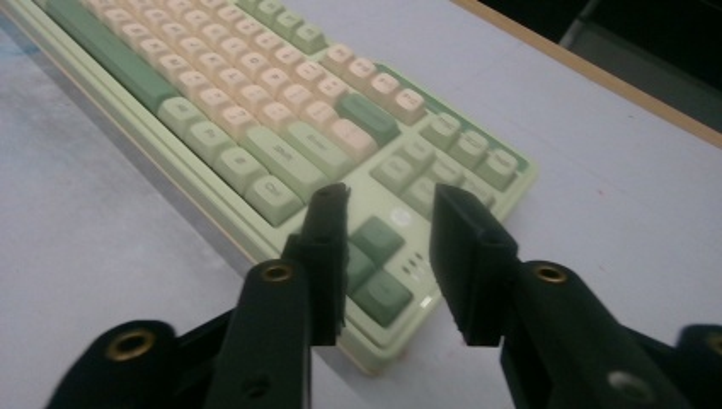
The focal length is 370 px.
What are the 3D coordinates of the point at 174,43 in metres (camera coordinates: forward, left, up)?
(0.224, 0.113, 0.098)

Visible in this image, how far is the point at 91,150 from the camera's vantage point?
196 millimetres

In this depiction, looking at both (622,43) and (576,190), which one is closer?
(576,190)

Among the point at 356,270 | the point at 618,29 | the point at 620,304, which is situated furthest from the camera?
the point at 618,29

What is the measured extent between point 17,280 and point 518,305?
0.19m

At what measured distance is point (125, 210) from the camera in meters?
0.18

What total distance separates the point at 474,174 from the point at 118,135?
0.20m

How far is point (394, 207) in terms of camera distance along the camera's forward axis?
184 mm

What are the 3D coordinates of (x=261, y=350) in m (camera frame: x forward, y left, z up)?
(0.055, 0.015, -0.022)

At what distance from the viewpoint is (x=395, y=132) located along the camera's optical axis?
8.29 inches

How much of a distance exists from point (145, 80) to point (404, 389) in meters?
0.20

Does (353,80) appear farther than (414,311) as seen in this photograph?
Yes

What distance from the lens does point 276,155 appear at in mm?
181

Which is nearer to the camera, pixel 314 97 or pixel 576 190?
pixel 314 97

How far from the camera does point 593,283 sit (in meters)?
0.21

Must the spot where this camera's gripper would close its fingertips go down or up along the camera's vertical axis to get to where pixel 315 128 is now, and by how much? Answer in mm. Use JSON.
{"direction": "up", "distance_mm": 48}

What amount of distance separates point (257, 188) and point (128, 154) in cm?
8.7

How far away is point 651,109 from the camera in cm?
39.3

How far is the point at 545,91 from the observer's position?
343 millimetres

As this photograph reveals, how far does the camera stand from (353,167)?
193 mm

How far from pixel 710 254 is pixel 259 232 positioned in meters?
0.30

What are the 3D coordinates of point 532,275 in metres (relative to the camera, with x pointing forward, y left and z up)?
(0.070, -0.033, -0.013)

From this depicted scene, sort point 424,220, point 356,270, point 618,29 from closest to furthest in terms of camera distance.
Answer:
point 356,270 < point 424,220 < point 618,29

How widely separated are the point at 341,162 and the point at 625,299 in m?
0.18

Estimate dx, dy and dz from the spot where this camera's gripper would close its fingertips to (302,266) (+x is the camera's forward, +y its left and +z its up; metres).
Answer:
(-0.037, 0.021, -0.006)

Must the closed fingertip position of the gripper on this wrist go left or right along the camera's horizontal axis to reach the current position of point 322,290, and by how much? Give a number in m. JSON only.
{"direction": "left", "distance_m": 0.017}

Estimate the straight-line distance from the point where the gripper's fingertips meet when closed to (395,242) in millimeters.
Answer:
58
